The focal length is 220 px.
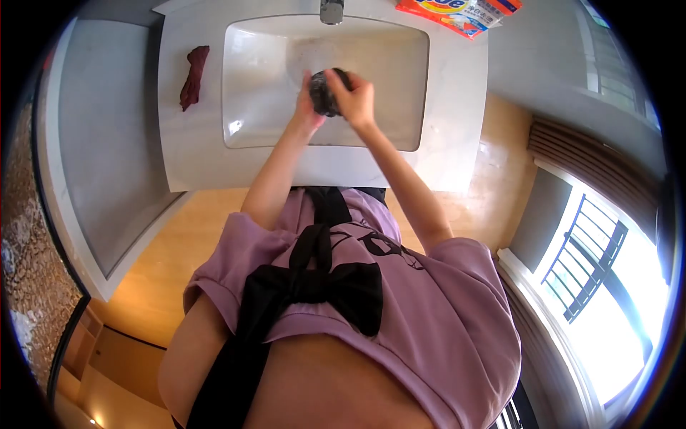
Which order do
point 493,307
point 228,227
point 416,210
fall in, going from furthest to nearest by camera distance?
point 416,210
point 228,227
point 493,307

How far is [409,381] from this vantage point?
136mm

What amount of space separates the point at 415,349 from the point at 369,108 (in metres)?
0.334

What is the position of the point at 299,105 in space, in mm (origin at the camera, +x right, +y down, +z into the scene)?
(-68, -226, 354)

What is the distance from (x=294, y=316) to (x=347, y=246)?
10.6 centimetres

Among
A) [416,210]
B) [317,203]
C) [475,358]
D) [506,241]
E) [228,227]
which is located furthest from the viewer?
[506,241]

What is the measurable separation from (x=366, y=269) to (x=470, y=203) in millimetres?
1622

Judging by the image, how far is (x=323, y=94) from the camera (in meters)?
0.342

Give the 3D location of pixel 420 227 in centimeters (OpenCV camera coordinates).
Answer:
(14.2, -0.2, 35.3)

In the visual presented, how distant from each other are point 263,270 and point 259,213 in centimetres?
17.1

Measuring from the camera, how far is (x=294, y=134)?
35.2 cm

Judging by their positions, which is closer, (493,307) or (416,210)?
(493,307)

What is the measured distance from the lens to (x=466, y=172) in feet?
1.630

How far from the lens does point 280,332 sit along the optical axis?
16.0cm

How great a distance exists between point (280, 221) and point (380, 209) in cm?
23.4

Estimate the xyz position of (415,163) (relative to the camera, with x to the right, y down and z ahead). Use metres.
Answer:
(0.182, -0.152, 0.472)

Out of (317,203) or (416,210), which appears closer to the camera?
(416,210)

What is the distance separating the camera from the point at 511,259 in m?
1.638

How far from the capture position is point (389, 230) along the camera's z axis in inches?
17.94

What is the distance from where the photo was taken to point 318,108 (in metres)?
0.363

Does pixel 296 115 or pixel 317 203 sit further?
pixel 317 203

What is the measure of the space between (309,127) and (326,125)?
152mm

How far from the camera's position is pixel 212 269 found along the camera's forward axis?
20.4cm
